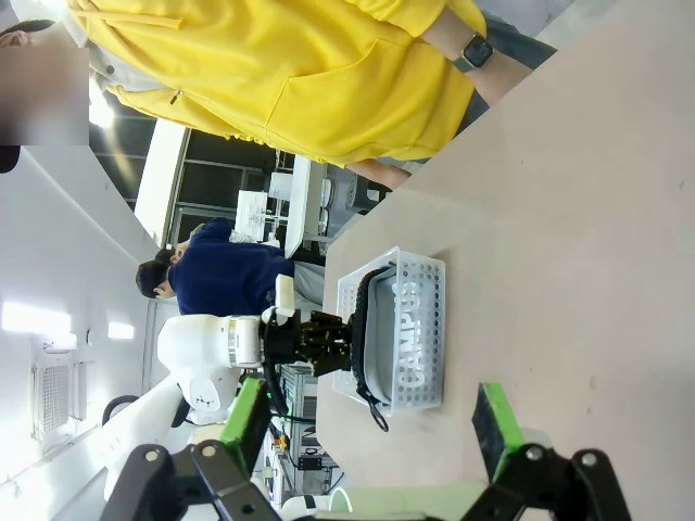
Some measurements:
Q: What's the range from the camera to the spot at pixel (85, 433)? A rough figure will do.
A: 284 cm.
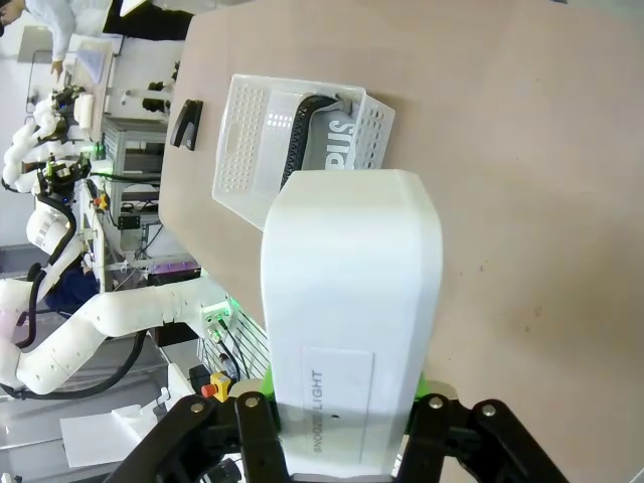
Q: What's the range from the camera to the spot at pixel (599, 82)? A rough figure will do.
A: 25 cm.
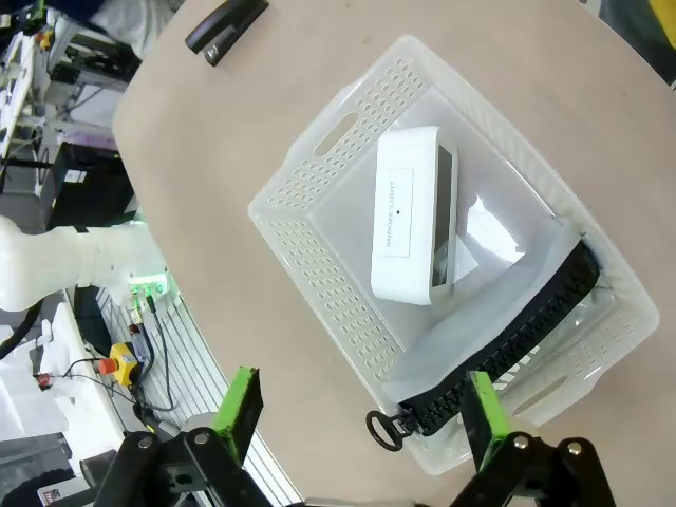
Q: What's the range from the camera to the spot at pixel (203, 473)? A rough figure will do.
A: 8 cm.
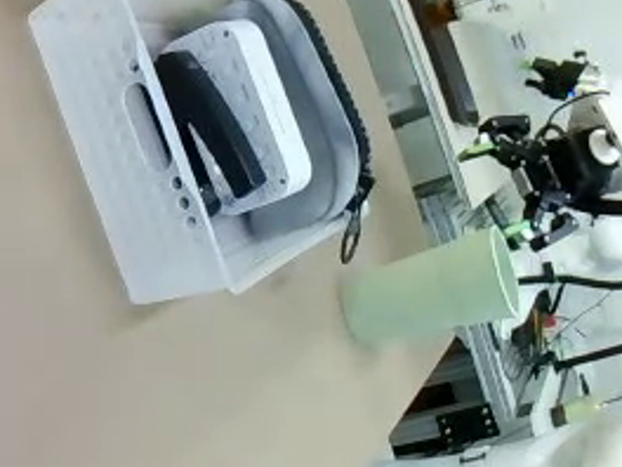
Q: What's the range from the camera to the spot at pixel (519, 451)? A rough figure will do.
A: 101 cm.
